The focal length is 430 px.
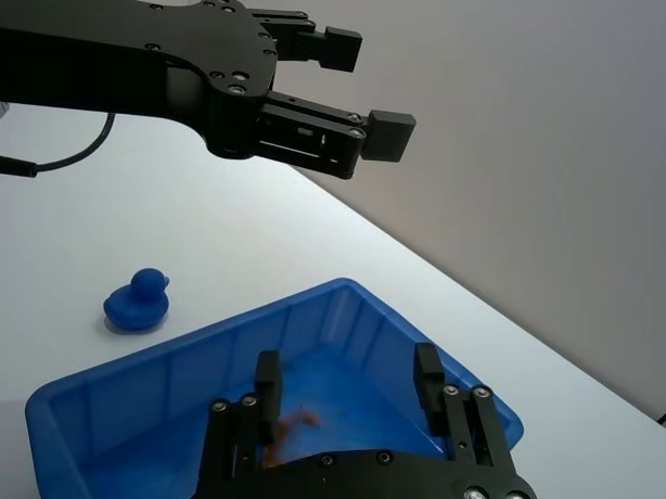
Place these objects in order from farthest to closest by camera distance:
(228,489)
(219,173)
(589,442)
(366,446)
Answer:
(219,173) > (589,442) > (366,446) > (228,489)

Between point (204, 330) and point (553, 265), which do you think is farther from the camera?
point (553, 265)

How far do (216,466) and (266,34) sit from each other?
16.4 cm

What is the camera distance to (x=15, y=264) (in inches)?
15.23

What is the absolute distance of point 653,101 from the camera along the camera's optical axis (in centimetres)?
38.2

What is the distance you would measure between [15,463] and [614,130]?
0.544 m

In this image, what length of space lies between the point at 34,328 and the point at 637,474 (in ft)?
1.696

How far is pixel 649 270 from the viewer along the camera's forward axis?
0.410m

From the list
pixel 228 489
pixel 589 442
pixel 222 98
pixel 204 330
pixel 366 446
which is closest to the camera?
pixel 228 489

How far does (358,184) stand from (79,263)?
1.257 ft

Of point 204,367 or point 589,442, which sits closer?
point 204,367

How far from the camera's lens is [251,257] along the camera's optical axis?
19.16 inches

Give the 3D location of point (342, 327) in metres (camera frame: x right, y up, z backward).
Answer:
(0.008, -0.068, -0.375)

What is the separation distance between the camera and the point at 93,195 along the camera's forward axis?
0.504 m

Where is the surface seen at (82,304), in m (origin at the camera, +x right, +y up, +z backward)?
(-0.218, -0.048, -0.370)

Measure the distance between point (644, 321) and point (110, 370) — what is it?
47.3cm

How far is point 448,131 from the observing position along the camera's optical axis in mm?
527

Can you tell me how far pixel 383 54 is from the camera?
56.7cm

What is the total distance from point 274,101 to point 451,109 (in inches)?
16.38

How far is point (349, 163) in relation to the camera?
0.157m

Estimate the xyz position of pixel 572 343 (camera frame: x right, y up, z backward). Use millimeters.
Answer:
(268, -105, -473)

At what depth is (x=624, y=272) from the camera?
42.4 cm
